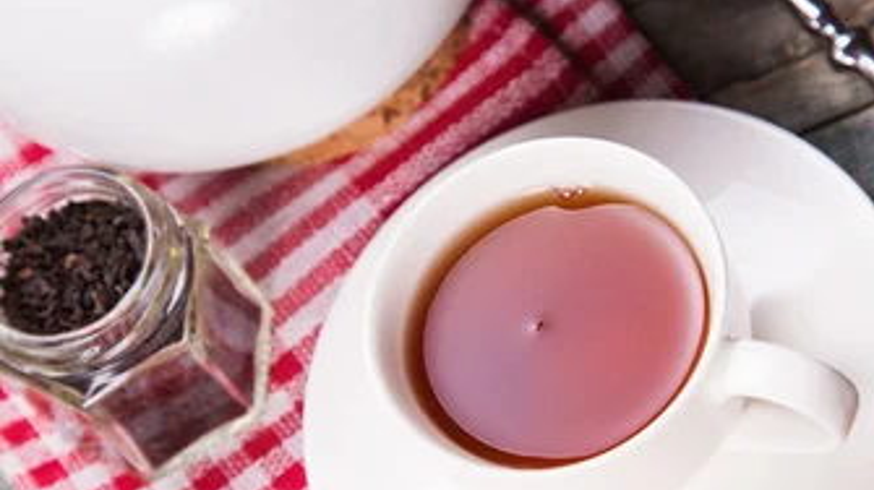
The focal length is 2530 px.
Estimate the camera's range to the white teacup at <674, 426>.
About 55.9 cm
